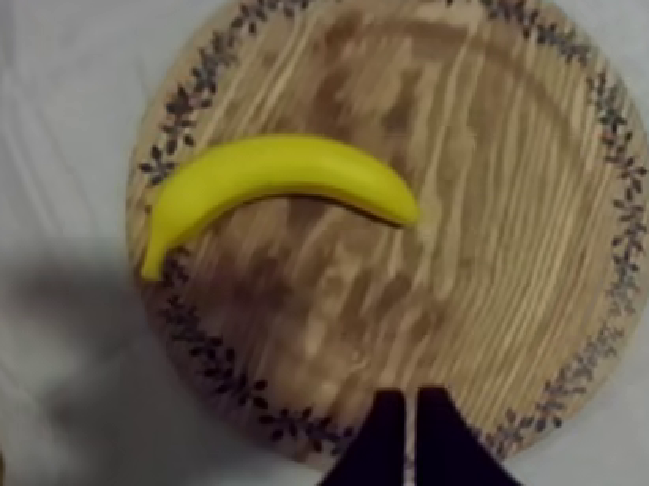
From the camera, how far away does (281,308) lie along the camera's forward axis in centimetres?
32.8

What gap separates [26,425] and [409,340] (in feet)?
0.780

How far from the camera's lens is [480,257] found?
0.326 meters

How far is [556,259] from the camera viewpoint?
32.3 centimetres

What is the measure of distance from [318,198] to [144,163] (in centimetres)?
9.8

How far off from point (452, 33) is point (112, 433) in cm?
29.9

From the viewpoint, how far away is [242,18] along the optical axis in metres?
0.325

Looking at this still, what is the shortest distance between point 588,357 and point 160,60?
298 mm

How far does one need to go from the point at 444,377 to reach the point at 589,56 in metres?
0.201

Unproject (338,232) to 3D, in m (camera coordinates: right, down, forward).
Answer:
(0.008, -0.005, 0.329)

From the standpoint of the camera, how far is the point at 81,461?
32.9 centimetres

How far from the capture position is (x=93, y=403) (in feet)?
1.084

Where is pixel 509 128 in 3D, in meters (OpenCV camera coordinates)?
(0.102, -0.064, 0.324)

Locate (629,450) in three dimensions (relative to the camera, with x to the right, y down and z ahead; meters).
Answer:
(0.178, 0.126, 0.316)

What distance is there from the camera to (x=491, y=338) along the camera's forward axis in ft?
1.067

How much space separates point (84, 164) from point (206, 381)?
0.466 ft

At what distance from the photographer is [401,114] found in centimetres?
32.8

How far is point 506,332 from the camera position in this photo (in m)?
0.325
